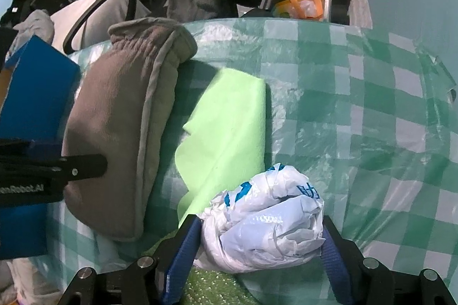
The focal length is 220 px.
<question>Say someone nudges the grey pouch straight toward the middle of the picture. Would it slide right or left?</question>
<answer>Right.</answer>
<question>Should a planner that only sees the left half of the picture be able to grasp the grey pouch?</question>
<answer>Yes.</answer>
